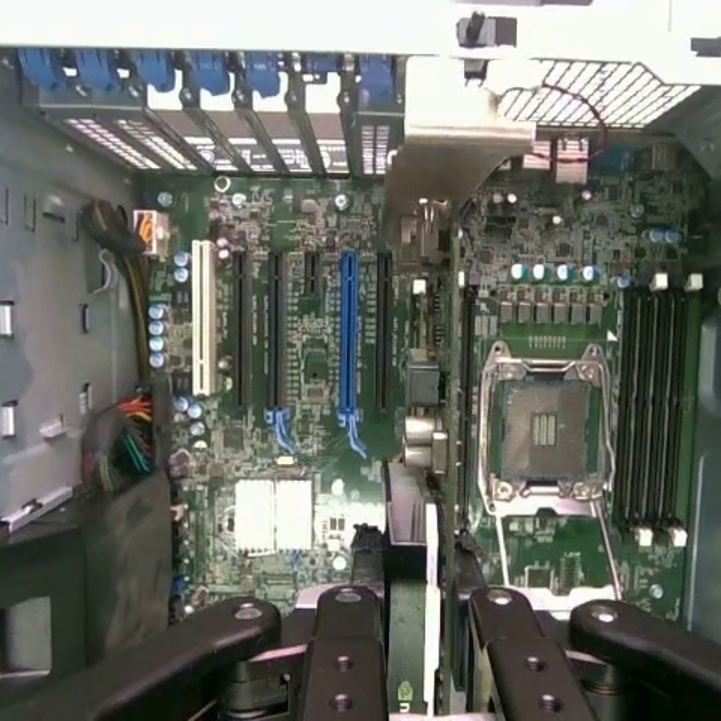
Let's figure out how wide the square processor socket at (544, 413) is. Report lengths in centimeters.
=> Best guess: 5.0 centimetres.
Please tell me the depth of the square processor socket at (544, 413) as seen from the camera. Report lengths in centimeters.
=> About 34.7 centimetres from the camera.
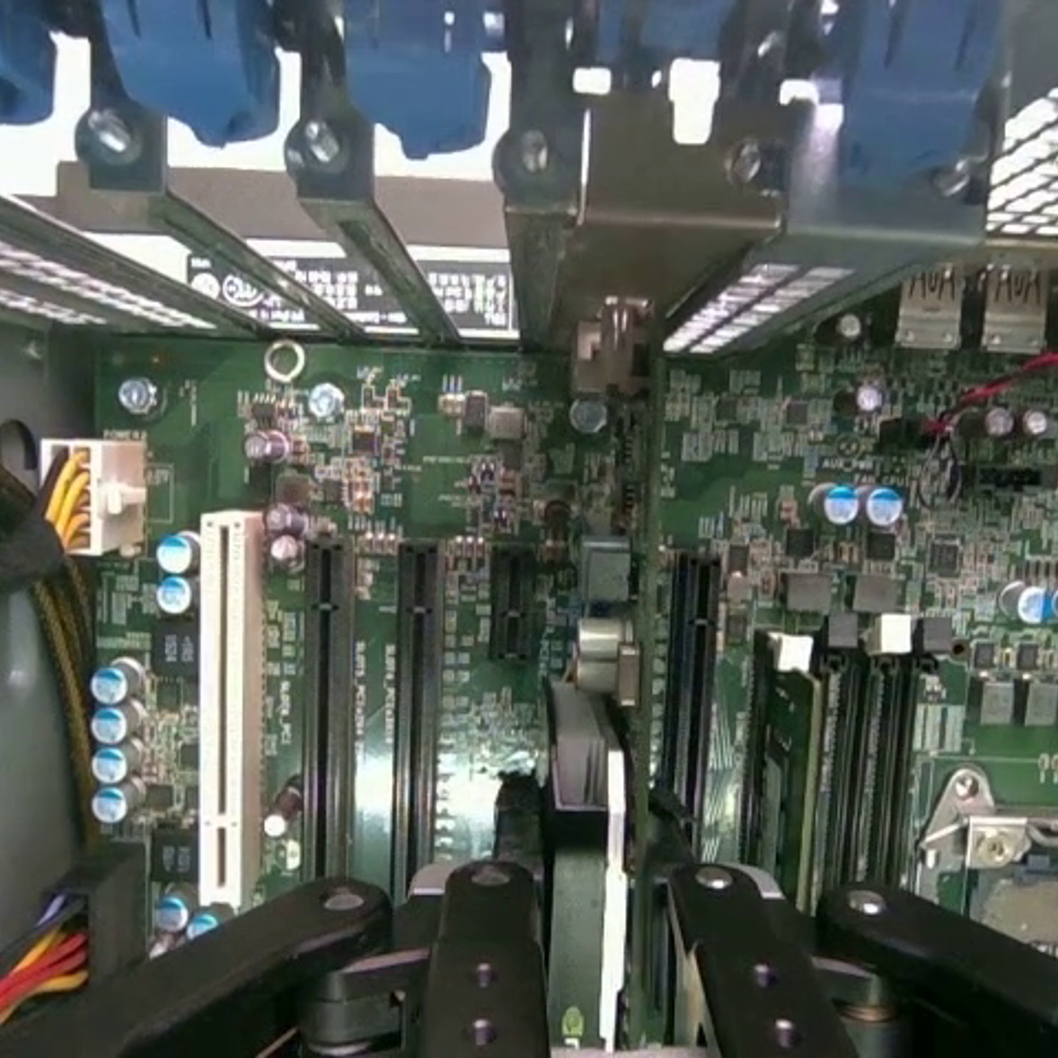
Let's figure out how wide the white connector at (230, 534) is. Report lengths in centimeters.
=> Best guess: 1.3 centimetres.
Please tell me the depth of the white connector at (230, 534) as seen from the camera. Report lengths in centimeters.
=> About 18.4 centimetres from the camera.
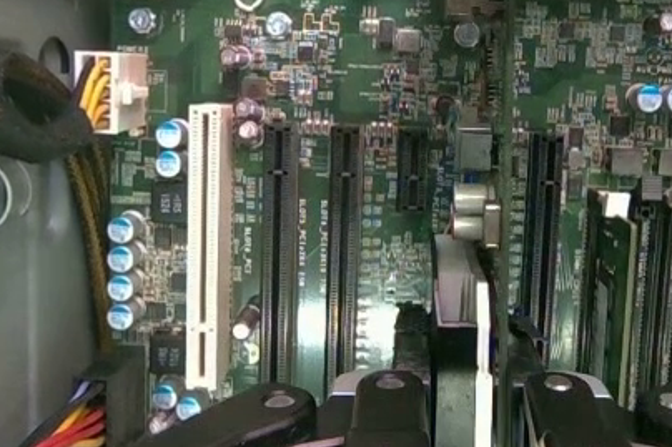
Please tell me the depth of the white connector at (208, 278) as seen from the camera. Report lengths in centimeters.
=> About 19.7 centimetres from the camera.
